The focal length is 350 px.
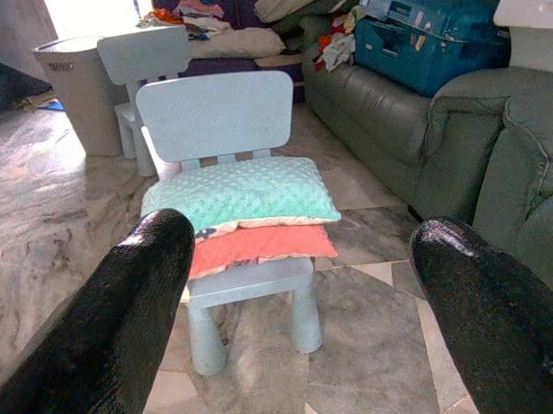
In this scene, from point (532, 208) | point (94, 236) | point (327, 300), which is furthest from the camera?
point (94, 236)

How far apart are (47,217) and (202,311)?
1116mm

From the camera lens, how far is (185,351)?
3.237 feet

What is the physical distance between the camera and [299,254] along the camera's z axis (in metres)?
0.804

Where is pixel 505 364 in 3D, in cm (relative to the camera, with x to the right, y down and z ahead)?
(4.3, 3.0, 6.6)

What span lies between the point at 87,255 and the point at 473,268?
1.466 meters

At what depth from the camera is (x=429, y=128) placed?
1.140m

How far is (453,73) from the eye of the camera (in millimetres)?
1104

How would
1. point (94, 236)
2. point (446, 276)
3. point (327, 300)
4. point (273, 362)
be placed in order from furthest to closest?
point (94, 236)
point (327, 300)
point (273, 362)
point (446, 276)

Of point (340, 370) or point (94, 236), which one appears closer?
point (340, 370)

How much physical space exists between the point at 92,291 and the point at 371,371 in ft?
3.269

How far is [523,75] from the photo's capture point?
0.965 meters

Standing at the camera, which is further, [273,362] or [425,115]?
[425,115]

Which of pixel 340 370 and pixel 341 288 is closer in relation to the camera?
pixel 340 370

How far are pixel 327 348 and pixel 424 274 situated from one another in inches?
38.04

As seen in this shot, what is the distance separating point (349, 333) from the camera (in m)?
1.013

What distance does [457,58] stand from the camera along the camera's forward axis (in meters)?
1.072

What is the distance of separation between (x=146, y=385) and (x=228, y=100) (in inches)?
33.84

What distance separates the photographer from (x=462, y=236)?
8.6 centimetres

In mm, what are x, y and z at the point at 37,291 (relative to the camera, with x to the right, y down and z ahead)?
(-821, 287, 1191)

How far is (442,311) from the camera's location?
0.088 meters

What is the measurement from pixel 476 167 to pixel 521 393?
1105 millimetres

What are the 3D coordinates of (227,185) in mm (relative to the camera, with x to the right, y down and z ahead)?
(-112, -47, 778)
